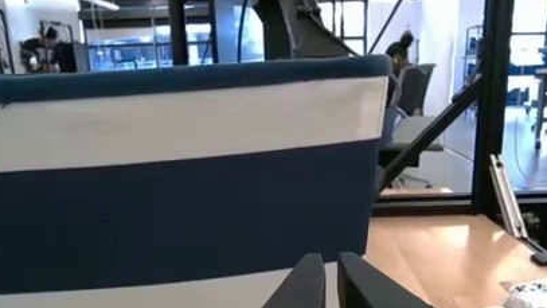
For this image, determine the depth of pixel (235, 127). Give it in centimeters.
I'd say 19.3 cm.
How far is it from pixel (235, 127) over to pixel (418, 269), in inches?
Approximately 17.4 in.
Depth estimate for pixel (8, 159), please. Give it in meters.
That's 0.187 m.
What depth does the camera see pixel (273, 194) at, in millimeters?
Roughly 201 mm.
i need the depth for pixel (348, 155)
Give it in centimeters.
20.1 cm from the camera.
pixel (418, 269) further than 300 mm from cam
yes
